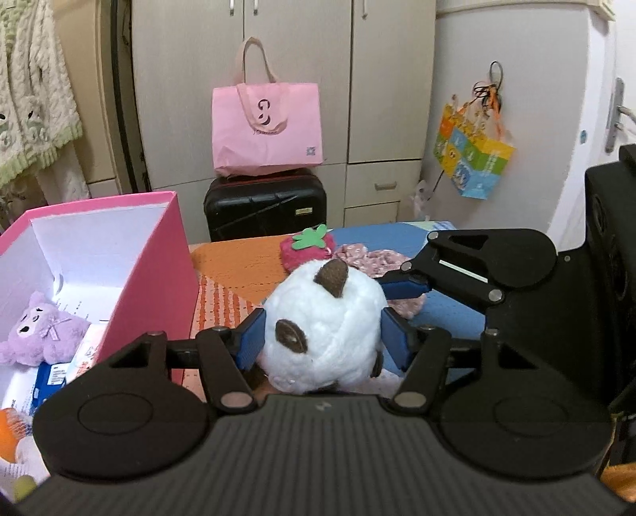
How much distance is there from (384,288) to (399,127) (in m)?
1.001

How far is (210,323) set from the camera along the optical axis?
9.84 inches

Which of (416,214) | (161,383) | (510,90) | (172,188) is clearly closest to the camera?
(161,383)

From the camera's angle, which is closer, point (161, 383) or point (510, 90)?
point (161, 383)

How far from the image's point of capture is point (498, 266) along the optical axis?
138mm

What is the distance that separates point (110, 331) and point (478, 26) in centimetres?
111.6

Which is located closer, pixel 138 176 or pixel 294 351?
pixel 294 351

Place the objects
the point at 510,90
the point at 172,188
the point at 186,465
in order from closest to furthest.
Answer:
the point at 186,465 → the point at 510,90 → the point at 172,188

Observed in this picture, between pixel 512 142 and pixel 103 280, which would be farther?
pixel 512 142

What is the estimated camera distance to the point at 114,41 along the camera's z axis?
42.3 centimetres

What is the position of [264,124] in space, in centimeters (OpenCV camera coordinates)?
(-15.9, -33.6, 77.0)

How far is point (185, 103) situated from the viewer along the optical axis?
29.63 inches

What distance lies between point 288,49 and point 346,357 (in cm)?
91.1

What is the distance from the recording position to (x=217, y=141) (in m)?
0.746

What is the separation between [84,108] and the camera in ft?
2.300

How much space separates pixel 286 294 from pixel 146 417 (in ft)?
0.347

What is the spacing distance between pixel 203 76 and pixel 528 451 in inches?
37.78

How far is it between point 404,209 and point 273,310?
3.707ft

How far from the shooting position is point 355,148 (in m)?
1.023

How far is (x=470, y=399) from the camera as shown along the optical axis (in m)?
0.055

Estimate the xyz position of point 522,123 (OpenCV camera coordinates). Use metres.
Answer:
(0.546, -0.330, 0.617)

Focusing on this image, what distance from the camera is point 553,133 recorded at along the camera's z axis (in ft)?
1.716

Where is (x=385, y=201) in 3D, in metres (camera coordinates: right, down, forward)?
(0.265, -0.182, 1.199)
